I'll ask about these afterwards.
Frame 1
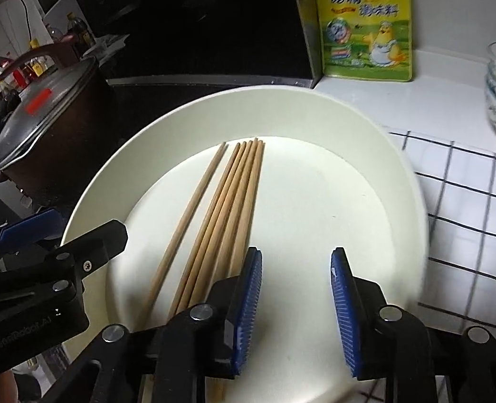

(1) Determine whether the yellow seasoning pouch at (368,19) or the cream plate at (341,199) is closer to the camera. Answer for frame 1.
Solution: the cream plate
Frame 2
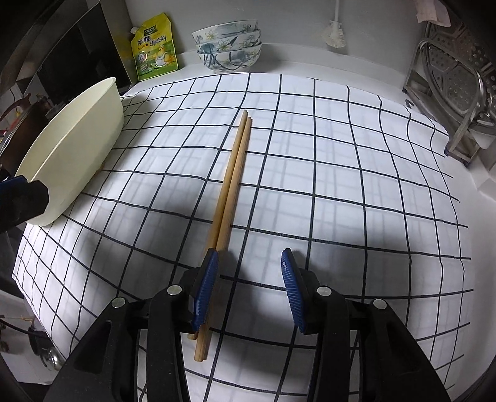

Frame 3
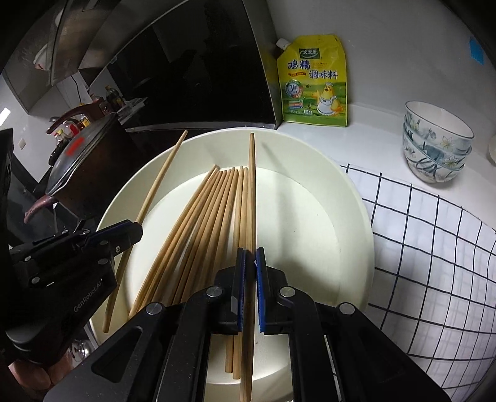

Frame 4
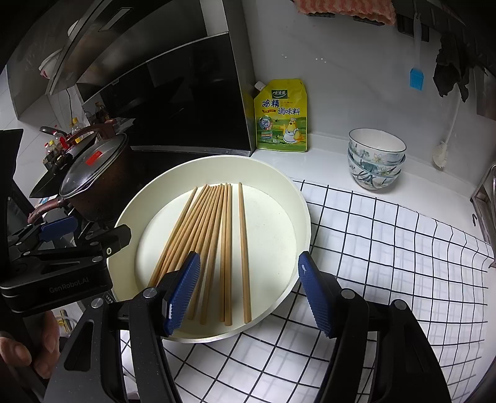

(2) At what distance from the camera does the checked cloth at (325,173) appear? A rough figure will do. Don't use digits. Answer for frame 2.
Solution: sixteen centimetres
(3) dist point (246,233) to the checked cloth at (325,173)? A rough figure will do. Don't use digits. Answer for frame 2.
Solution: nine centimetres
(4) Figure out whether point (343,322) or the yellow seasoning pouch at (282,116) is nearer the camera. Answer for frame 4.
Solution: point (343,322)
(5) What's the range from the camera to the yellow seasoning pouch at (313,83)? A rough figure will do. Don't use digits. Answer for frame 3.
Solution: twenty-seven centimetres
